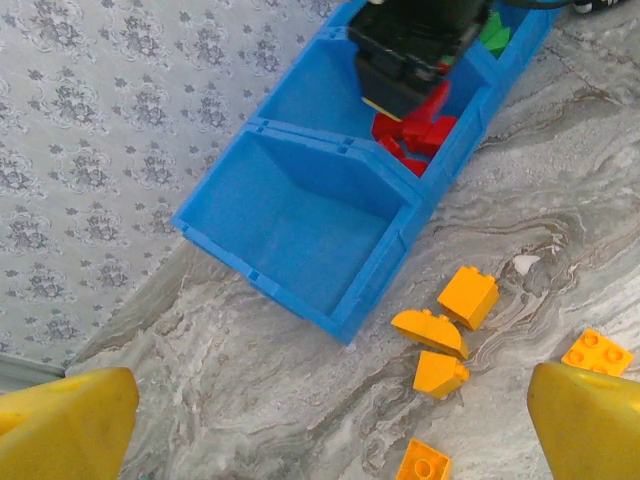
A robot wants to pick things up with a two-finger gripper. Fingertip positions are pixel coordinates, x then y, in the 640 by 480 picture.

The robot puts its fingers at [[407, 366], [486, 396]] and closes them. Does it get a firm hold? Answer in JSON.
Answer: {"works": true}

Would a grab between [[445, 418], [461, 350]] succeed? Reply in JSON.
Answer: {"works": false, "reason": "blocked"}

